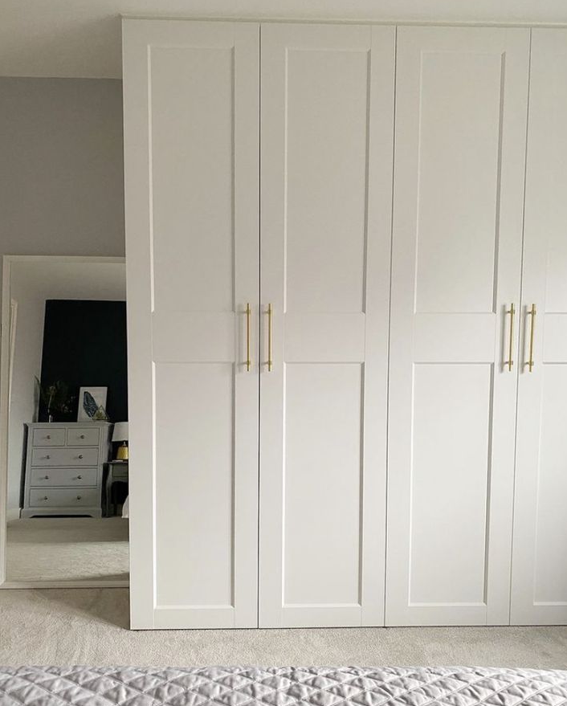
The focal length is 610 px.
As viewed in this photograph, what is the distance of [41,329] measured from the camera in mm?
2948

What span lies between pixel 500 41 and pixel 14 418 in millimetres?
2684

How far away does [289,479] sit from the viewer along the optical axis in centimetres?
246

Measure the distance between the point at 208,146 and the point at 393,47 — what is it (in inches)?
31.7

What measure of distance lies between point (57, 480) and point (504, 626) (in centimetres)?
211

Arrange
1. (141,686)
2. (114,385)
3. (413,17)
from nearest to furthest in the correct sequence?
(141,686)
(413,17)
(114,385)

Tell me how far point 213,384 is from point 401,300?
81 centimetres

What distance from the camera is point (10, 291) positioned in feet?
9.74

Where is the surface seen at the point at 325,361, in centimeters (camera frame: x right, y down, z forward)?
(17, 3, 242)

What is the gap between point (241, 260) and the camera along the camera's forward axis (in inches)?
93.7

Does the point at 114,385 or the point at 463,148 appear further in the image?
the point at 114,385

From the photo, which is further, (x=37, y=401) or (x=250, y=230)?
(x=37, y=401)

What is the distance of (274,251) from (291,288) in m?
0.16

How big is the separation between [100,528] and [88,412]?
1.85 feet

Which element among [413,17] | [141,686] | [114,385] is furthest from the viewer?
[114,385]

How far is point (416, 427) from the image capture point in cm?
247

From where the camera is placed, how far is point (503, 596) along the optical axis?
253 centimetres

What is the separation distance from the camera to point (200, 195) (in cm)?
237

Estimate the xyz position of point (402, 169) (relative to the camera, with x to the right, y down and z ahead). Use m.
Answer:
(0.47, -0.72, 2.39)

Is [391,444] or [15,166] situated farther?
[15,166]

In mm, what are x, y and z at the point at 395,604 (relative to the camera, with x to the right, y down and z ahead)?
(459, 1030, 2513)

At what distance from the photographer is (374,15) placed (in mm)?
2297

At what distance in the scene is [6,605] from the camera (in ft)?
8.94
